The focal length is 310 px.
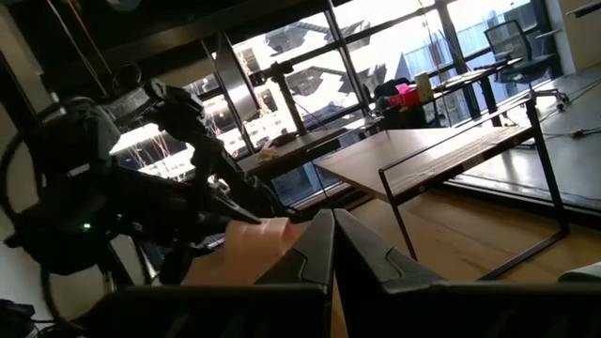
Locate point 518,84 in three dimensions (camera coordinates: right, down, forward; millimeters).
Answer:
(2377, -958, 3380)

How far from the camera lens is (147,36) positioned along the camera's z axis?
118.37 inches

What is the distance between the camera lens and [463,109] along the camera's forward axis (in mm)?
3273

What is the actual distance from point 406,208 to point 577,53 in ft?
13.238

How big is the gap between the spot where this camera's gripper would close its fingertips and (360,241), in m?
0.031

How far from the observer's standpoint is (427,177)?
33.7cm

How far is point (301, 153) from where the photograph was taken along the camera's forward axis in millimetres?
1127

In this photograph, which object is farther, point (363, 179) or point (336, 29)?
point (336, 29)

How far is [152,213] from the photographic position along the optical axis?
0.328m

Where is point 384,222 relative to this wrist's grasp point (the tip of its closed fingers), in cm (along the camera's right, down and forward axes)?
(14.8, 8.9, 51.1)

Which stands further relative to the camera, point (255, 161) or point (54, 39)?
point (54, 39)

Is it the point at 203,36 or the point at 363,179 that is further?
the point at 203,36

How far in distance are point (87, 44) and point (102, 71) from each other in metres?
0.273

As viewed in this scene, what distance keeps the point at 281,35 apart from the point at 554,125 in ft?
9.191

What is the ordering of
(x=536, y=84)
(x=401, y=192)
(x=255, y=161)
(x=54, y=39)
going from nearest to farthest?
(x=401, y=192)
(x=255, y=161)
(x=54, y=39)
(x=536, y=84)

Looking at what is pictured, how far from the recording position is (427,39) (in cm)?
348.3

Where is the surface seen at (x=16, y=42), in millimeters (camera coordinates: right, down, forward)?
(-2511, -1095, 2611)

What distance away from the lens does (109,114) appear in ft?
1.134

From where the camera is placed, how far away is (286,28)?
3.318 metres

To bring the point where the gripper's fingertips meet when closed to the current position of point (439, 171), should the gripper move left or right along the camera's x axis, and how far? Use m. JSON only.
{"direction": "right", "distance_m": 0.139}

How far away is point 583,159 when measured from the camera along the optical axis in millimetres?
2070

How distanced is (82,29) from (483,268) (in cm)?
371.4

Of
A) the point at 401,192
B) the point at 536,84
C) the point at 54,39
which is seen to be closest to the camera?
the point at 401,192

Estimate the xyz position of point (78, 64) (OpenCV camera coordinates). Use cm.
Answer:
(-217.4, -100.1, 286.3)

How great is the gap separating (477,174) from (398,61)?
3193 millimetres

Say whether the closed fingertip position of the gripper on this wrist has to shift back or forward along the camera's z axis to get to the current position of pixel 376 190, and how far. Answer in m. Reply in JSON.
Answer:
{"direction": "forward", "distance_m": 0.259}

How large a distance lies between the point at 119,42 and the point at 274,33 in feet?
5.074
